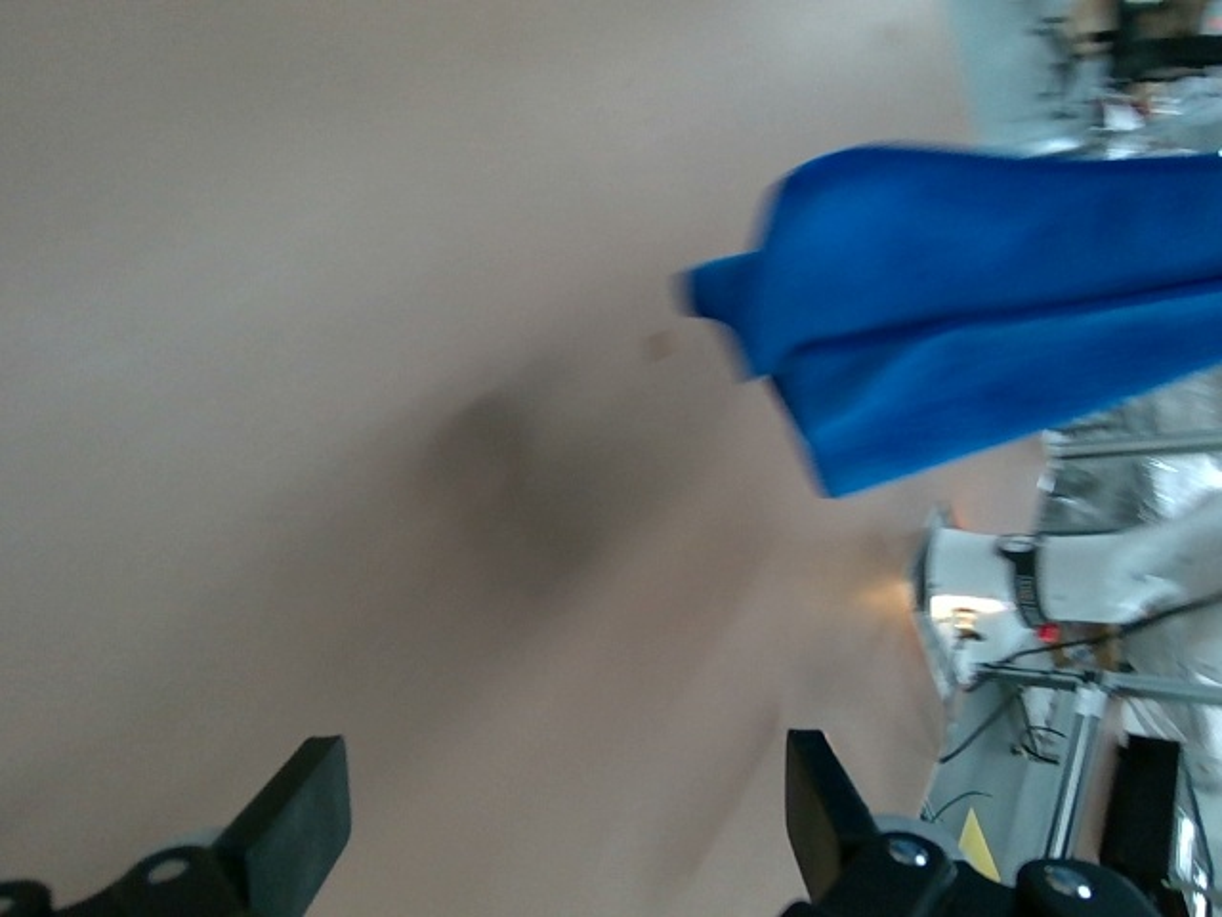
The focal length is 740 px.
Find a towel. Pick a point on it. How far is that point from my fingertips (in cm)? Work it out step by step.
Where the fingertips would meet: pixel (570, 746), depth ≈ 16.4 cm
Towel: pixel (936, 304), depth ≈ 32.8 cm
Ahead = object depth − fingertip depth = 32.8 − 16.4 = 16.4 cm
Right of the fingertips ≈ 15.3 cm
Down from the fingertips ≈ -13.4 cm
Total distance = √(ahead² + right² + down²) = √(16.4² + 15.3² + (-13.4)²) = 26.1 cm
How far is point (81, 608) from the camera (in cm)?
35.7
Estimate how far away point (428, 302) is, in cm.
51.0
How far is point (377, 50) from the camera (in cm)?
49.7
